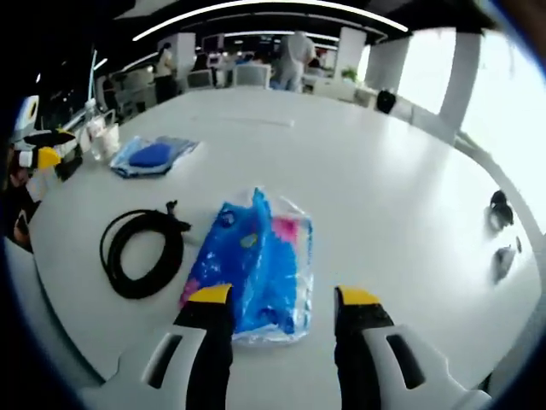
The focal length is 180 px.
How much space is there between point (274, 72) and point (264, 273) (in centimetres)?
269.4

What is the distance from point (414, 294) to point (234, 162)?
318 millimetres

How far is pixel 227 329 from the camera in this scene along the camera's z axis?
0.229ft

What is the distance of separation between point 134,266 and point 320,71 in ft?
16.427

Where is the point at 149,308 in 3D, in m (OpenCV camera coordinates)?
(-0.123, 0.094, 0.116)

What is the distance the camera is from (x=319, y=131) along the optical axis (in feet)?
1.372

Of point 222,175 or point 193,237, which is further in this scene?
point 222,175

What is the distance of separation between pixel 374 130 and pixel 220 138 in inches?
19.18

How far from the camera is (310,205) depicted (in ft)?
0.756

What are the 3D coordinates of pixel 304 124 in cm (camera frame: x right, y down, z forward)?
(6.3, -22.4, 44.8)

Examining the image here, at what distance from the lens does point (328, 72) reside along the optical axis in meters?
3.987

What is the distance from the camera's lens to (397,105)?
155.0 cm

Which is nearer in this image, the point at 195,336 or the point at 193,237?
the point at 195,336

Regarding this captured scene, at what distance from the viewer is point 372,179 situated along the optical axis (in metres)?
0.291

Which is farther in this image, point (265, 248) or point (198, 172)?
point (198, 172)

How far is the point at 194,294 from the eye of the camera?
84 millimetres

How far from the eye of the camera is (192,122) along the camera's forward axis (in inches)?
16.79
